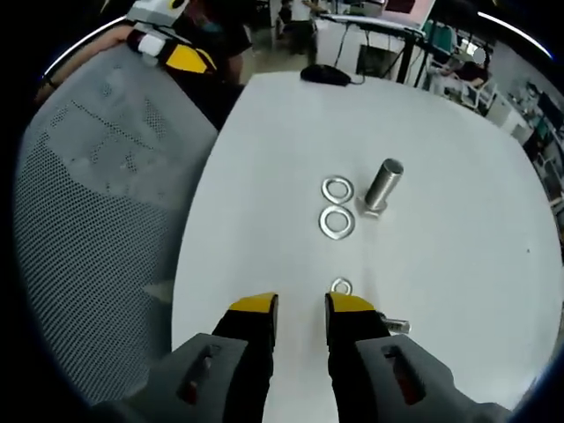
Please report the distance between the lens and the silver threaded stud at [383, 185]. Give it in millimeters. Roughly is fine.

Maybe 142 mm.

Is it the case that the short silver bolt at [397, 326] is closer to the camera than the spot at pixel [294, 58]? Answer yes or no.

yes

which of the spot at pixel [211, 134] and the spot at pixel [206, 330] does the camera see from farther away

The spot at pixel [211, 134] is more distant.

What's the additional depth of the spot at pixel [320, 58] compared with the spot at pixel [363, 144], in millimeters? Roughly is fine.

Approximately 1241 mm.

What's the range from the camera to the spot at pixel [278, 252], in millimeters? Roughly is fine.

Depth: 170 mm.

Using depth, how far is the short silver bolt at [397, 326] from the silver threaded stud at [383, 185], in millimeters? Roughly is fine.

Roughly 109 mm.

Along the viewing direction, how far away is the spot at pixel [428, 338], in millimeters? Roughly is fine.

The depth is 117 mm.

